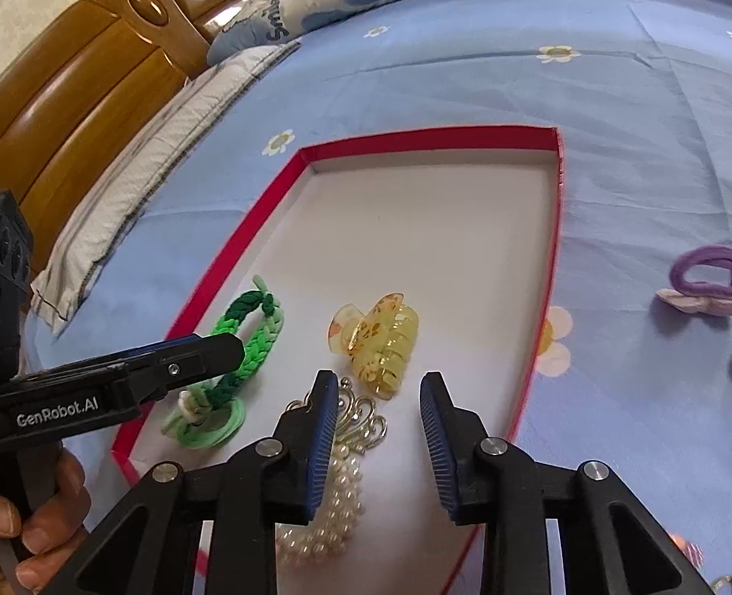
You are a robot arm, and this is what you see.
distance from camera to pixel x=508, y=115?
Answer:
~23.1 centimeters
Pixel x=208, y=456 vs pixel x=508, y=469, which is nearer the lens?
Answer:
Pixel x=508, y=469
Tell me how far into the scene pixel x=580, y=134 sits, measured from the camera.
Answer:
~19.1 centimeters
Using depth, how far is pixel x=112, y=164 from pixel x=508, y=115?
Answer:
~88.5 centimeters
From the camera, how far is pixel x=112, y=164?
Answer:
~66.5 centimeters
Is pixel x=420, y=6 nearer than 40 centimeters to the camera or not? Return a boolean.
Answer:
False
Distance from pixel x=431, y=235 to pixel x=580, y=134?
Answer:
~13.5 centimeters
